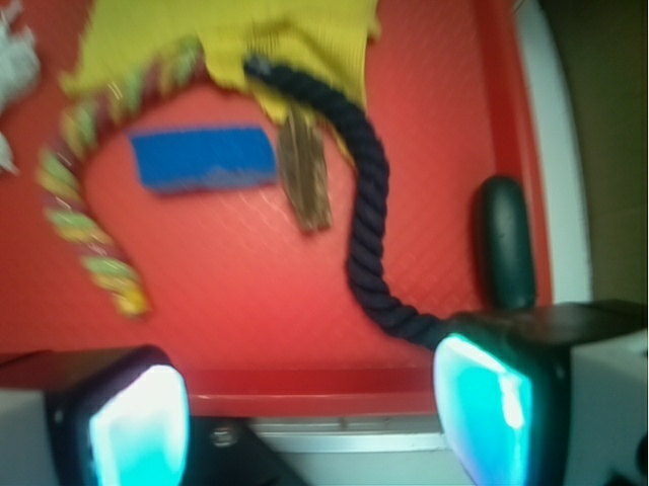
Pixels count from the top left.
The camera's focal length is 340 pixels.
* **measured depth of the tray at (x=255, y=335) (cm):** 17.0
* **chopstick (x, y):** not in the image
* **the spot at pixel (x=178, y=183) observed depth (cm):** 16.4
